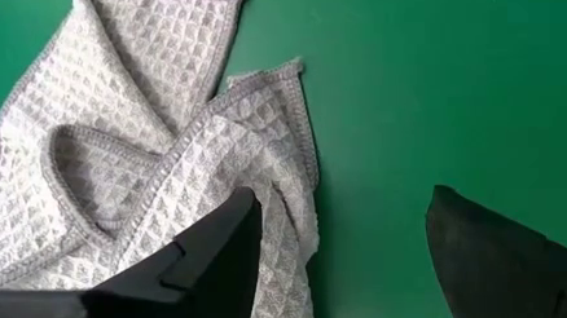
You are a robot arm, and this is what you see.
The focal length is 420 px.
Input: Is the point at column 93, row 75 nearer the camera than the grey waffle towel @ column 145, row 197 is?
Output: No.
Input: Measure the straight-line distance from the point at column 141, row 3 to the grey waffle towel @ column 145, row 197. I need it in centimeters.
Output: Estimated: 10.3 cm.
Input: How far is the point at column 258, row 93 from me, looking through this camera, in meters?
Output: Maybe 0.169 m.
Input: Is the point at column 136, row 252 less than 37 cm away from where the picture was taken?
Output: Yes.
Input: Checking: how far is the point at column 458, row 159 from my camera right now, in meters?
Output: That's 0.163 m.
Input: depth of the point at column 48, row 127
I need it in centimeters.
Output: Roughly 20.5 cm from the viewpoint.
